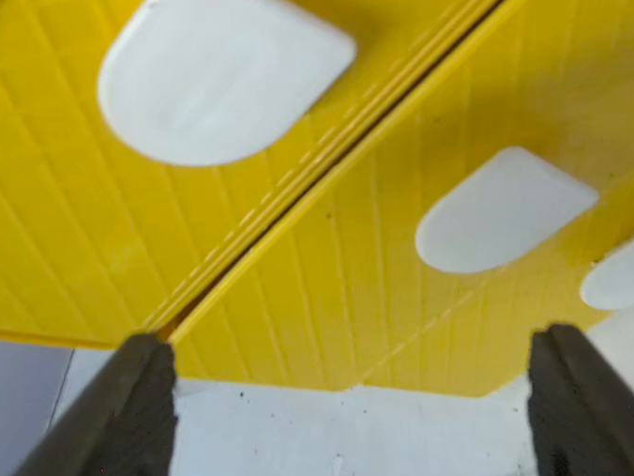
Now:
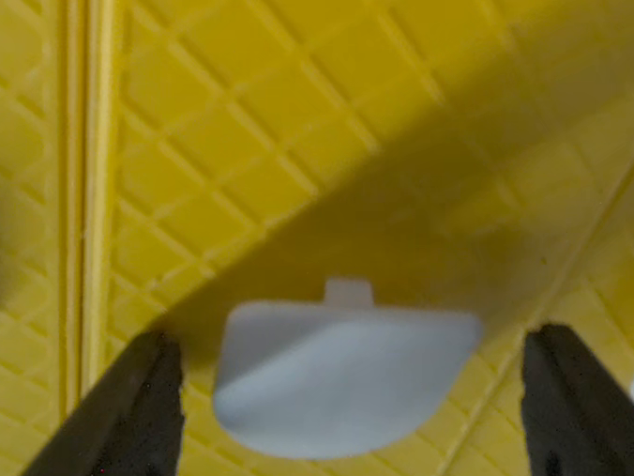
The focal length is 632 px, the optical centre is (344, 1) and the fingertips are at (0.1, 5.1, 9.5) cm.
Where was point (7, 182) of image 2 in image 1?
[402, 28]
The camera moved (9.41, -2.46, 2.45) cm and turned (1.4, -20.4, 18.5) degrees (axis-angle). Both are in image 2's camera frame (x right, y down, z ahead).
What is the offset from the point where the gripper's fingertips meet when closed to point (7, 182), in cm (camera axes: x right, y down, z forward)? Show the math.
Same point in image 1: (402, 28)
Lens distortion: small
Corrected for the turn = (402, 28) rotated by (-1.4, 20.4, -18.5) degrees = (652, -14)
Parallax in x = 652 - 7 = 645 px
Pixels from centre = 652 - 344 = 308 px
Depth = (focal length · move right - pixels from centre · move ahead) / parallax = (632 · 9.41 - 308 · 2.45) / 645 = (5947.12 - 754.6) / 645 = 5192.52 / 645 = 8.1 cm
Right of the camera = (x - centre x) · depth / focal length = (7 - 344) · 8.1 / 632 = -4.3 cm
Down from the camera = (y - centre y) · depth / focal length = (182 - 1) · 8.1 / 632 = 2.3 cm
From the fingertips = (right, down, depth) - fingertips = (-4.3, 2.3, 8.1) - (0.1, 5.1, 9.5) = (-4.4, -2.8, -1.4) cm
Between the fingers? no
